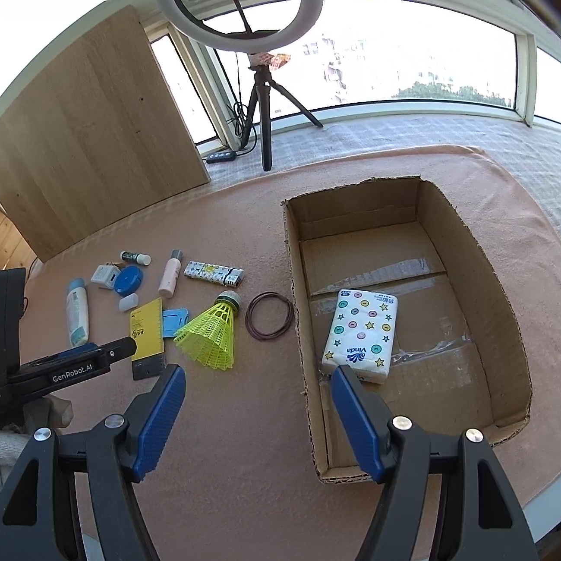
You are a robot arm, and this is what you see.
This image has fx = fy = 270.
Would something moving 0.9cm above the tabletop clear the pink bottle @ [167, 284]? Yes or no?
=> no
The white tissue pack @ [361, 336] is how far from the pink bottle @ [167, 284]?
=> 23.5cm
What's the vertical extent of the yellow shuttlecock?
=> 5.3cm
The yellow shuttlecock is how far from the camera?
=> 22.4cm
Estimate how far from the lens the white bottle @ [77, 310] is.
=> 35.4cm
